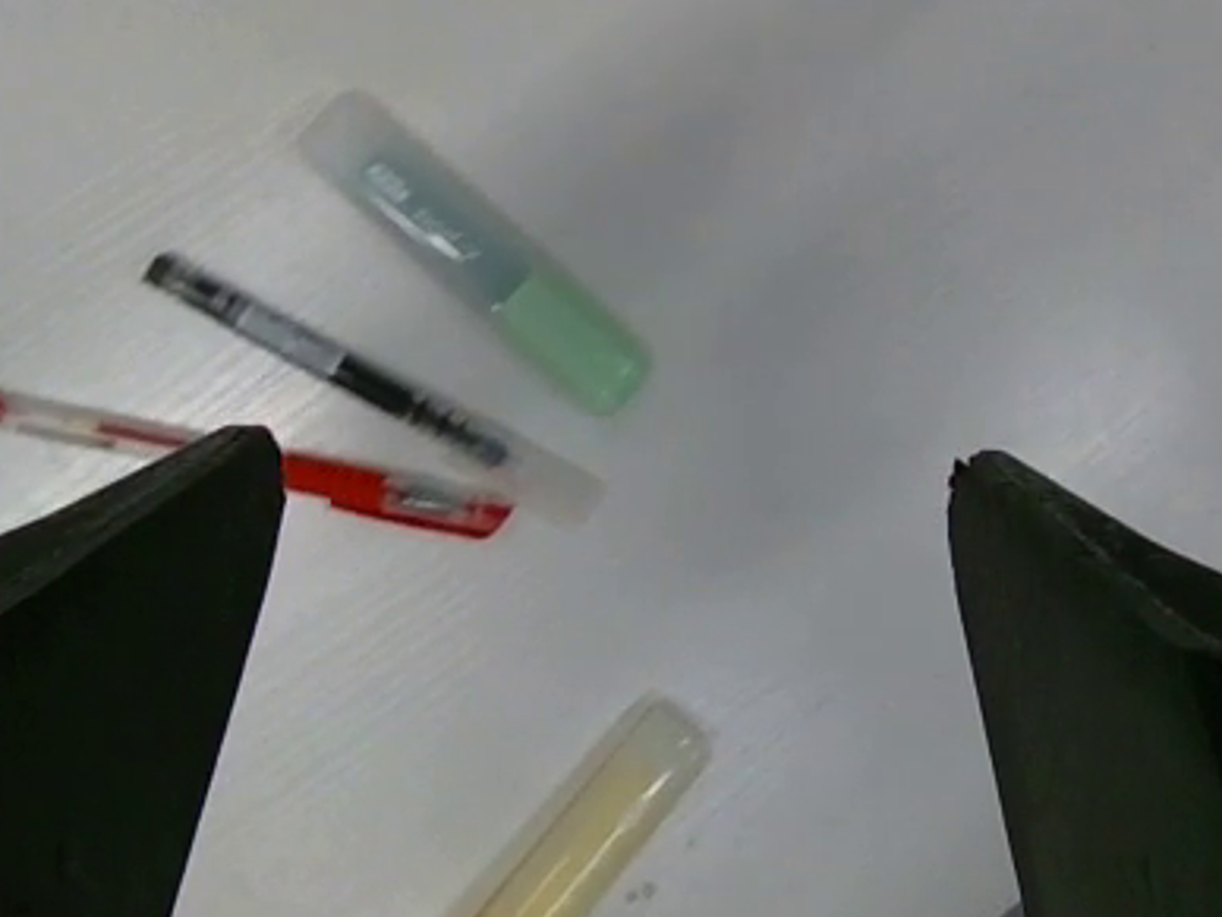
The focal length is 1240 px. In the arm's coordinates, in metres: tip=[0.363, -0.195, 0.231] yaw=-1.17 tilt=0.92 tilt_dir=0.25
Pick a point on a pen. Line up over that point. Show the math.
Pen: at (527, 471)
Where the gripper would land: (503, 401)
Offset right in the image ≈ 0.008 m
Offset up in the image ≈ -0.021 m
Image right, in the arm's axes = (cos(yaw), sin(yaw)) = (cos(-1.17), sin(-1.17)) = (0.390, -0.921)
Image up, in the arm's axes = (-sin(yaw), cos(yaw)) = (0.921, 0.390)
Move = offset right × image right + offset up × image up = 0.008 × (0.390, -0.921) + (-0.021) × (0.921, 0.390) = (-0.016, -0.016) m
Goal = tip + move = (0.363, -0.195) + (-0.016, -0.016) = (0.347, -0.211) m
Distance to move = √((-0.016)² + (-0.016)²) = 0.023 m
Lined up to begin with (within 0.02 m)? 0.023 ≥ 0.02, so no
